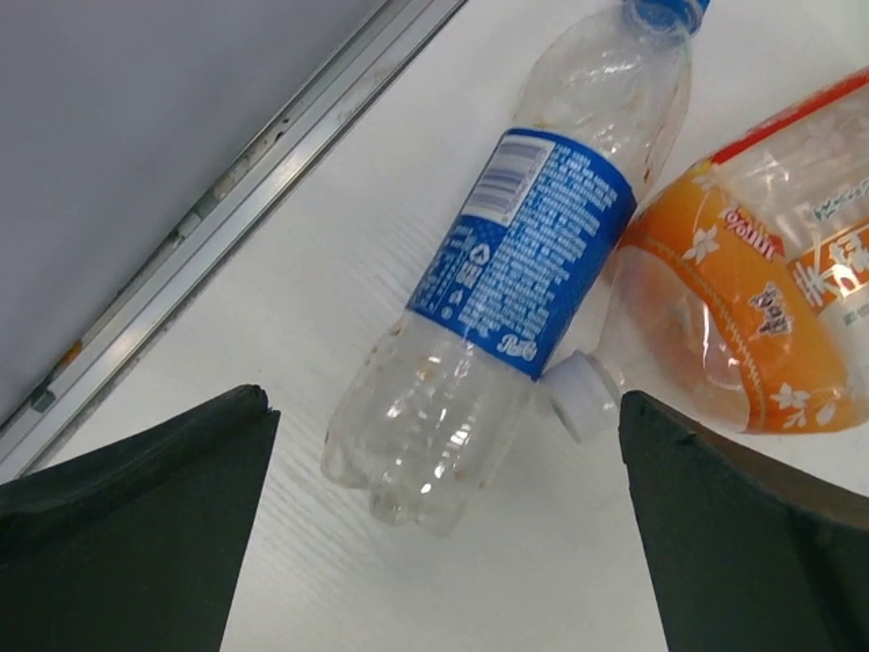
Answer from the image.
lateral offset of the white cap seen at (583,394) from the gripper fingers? 46 millimetres to the right
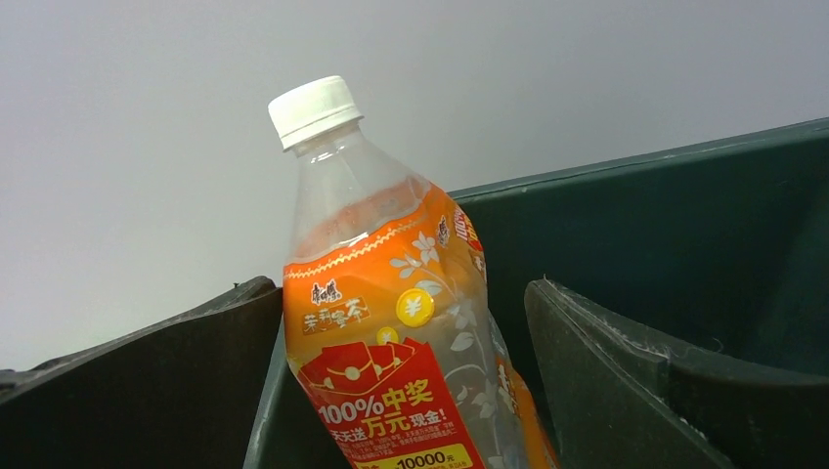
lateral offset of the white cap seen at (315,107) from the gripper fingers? 24 millimetres to the left
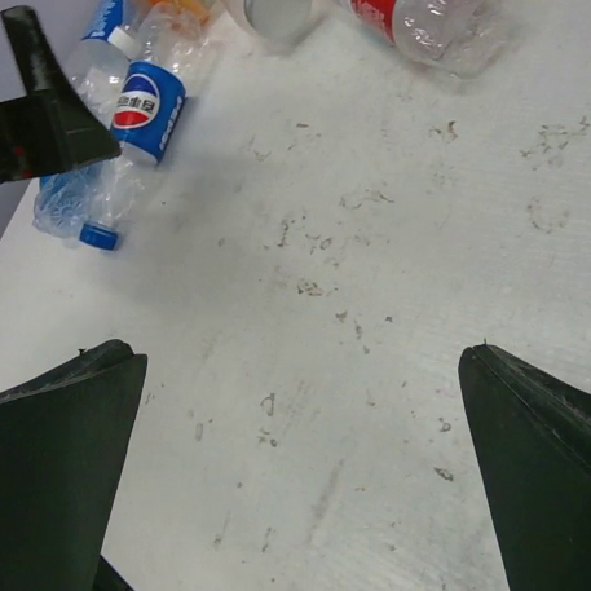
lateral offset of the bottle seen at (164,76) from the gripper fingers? 128 millimetres to the left
